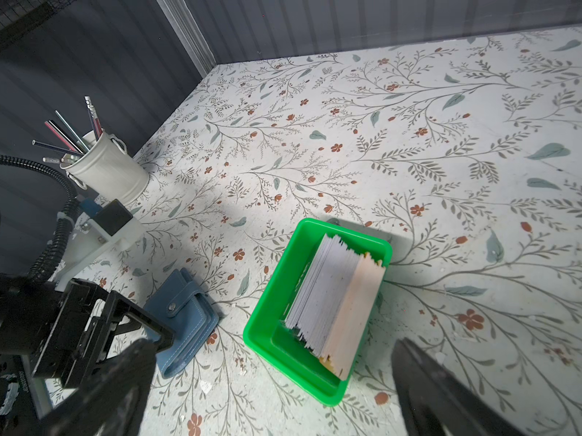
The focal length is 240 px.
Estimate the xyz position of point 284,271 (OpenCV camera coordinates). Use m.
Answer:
(-0.008, 0.050, 0.248)

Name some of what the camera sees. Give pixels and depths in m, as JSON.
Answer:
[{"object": "credit cards", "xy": [334, 302], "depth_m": 0.205}, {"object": "green tray", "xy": [259, 317], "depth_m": 0.230}]

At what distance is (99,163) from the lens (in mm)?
413

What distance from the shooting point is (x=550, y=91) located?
0.29 meters

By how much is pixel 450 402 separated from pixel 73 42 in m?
0.78

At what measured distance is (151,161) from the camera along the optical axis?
0.54m

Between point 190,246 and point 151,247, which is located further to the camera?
point 151,247

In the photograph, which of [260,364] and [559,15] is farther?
[559,15]

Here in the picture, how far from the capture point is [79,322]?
0.19 meters

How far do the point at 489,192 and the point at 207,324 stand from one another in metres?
0.32

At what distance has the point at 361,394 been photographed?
20.9 cm

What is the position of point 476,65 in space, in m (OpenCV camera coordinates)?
(0.255, -0.198, 0.353)

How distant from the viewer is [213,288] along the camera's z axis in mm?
307

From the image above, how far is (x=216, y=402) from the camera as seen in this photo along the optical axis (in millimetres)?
238

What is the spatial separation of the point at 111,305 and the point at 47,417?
162 mm

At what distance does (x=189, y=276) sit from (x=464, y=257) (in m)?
0.31

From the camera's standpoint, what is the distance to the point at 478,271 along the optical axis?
22.8 cm

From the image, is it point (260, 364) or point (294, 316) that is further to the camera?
point (260, 364)
